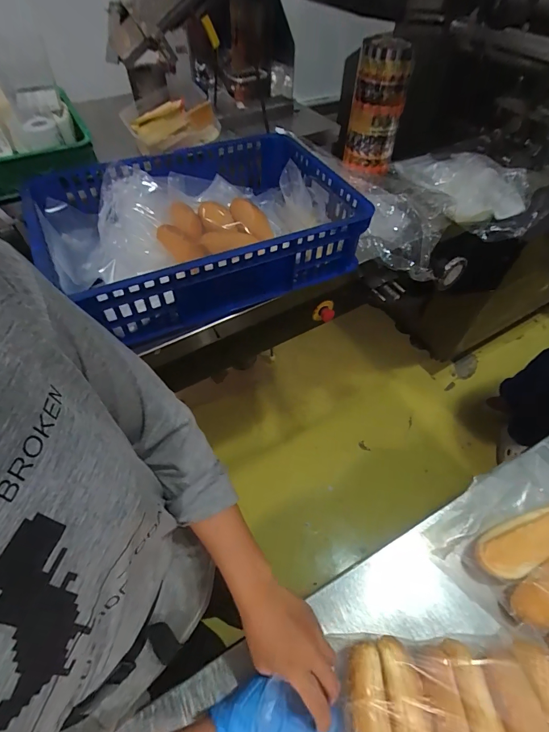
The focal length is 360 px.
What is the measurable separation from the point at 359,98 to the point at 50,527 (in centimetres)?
102.5

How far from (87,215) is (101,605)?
826mm

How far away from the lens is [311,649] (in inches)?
14.47

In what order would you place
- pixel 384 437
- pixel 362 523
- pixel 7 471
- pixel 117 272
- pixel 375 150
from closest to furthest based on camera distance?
pixel 7 471, pixel 117 272, pixel 375 150, pixel 362 523, pixel 384 437

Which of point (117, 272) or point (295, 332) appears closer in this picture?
point (117, 272)

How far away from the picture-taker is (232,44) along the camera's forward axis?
1258 mm

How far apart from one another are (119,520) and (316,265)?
639 millimetres

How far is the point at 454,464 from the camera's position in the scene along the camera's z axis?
1.447 metres

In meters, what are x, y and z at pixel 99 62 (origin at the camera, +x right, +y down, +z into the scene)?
(-0.402, -0.698, 0.834)

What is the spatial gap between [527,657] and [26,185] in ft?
3.654

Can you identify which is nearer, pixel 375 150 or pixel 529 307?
pixel 375 150

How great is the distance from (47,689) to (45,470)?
130 millimetres

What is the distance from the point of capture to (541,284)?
1.538m

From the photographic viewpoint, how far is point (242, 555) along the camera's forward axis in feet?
1.252

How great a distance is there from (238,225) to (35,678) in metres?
0.778

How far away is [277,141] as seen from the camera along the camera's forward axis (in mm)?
932

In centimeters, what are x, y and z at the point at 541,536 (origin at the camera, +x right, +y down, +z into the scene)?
(35.4, 22.6, 48.0)

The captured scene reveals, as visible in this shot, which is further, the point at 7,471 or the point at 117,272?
the point at 117,272

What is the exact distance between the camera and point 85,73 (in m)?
0.847

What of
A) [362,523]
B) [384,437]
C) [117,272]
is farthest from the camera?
[384,437]

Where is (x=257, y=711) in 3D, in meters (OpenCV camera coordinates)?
(-0.016, 0.337, 0.353)

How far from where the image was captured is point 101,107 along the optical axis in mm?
885

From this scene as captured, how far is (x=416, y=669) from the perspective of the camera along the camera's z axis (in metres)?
0.375
